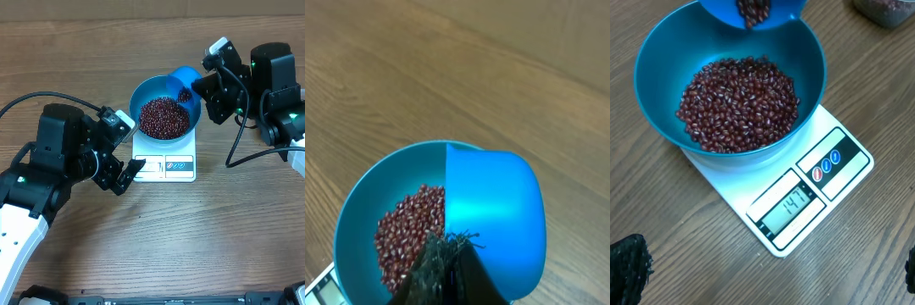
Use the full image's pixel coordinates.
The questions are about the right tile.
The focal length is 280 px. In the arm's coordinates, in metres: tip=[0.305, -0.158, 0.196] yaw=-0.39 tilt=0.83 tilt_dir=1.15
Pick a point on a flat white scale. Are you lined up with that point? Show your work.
Flat white scale: at (847, 169)
Spot straight below the gripper: (776, 256)
Offset right in the picture ≈ 0.076 m
Offset up in the picture ≈ 0.091 m
Picture right, in the arm's axes = (cos(yaw), sin(yaw)) = (cos(-0.39), sin(-0.39)) = (0.925, -0.380)
Picture up, in the arm's axes = (-sin(yaw), cos(yaw)) = (0.380, 0.925)
Move = offset right × picture right + offset up × picture up = 0.076 × (0.925, -0.380) + 0.091 × (0.380, 0.925) = (0.105, 0.055) m
New position = tip + move = (0.305, -0.158) + (0.105, 0.055) = (0.410, -0.103) m
Distance to move = √(0.105² + 0.055²) = 0.119 m
Lined up (within 0.02 m)? 0.119 ≥ 0.02, so no
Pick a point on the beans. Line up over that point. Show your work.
Beans: at (737, 101)
Spot straight below the gripper: (776, 256)
Offset right in the picture ≈ -0.044 m
Offset up in the picture ≈ 0.145 m
Picture right, in the arm's axes = (cos(yaw), sin(yaw)) = (cos(-0.39), sin(-0.39)) = (0.925, -0.380)
Picture up, in the arm's axes = (-sin(yaw), cos(yaw)) = (0.380, 0.925)
Move = offset right × picture right + offset up × picture up = -0.044 × (0.925, -0.380) + 0.145 × (0.380, 0.925) = (0.014, 0.151) m
New position = tip + move = (0.305, -0.158) + (0.014, 0.151) = (0.319, -0.007) m
Distance to move = √(0.014² + 0.151²) = 0.152 m
Lined up to begin with (within 0.02 m)? 0.152 ≥ 0.02, so no
